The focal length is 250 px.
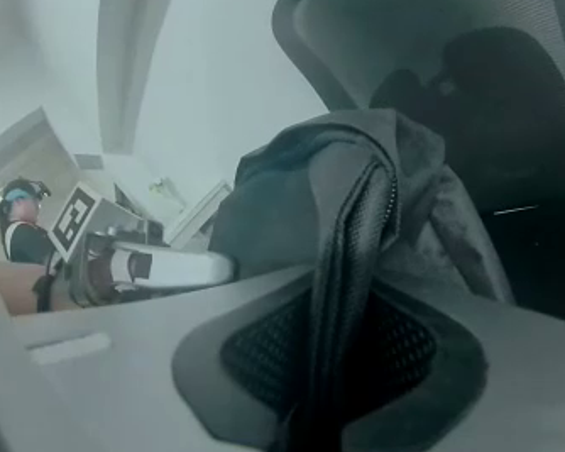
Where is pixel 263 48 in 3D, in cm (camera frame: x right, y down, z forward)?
(-6.8, -42.8, 53.8)

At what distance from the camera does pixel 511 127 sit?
24.6 cm

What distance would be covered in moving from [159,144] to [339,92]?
1199mm

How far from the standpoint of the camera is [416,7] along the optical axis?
0.758 feet

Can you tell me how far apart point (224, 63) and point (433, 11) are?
1.987ft

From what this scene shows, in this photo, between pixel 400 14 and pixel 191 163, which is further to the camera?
pixel 191 163

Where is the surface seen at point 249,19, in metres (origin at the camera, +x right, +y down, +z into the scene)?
(-0.106, -0.484, 0.496)

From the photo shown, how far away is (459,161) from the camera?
34.5 centimetres

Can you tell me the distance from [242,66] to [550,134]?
28.10 inches

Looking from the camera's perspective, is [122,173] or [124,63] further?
[122,173]

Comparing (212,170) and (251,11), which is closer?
(251,11)

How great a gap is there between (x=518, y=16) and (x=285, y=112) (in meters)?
0.583

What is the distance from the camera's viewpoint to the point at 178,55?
0.739 m

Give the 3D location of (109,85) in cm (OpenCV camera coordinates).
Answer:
(-87.3, -59.7, 104.2)

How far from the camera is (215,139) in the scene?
37.77 inches

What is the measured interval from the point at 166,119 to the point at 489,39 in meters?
1.225

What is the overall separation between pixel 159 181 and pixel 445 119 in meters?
1.807

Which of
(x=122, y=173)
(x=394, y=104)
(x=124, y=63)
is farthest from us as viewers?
(x=122, y=173)

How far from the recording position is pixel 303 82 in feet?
1.787

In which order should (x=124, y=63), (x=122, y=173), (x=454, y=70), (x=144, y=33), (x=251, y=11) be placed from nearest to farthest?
(x=454, y=70), (x=251, y=11), (x=144, y=33), (x=124, y=63), (x=122, y=173)

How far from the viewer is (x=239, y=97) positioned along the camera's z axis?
28.18 inches

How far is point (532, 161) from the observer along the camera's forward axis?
0.257m

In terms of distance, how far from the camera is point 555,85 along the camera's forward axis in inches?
6.51
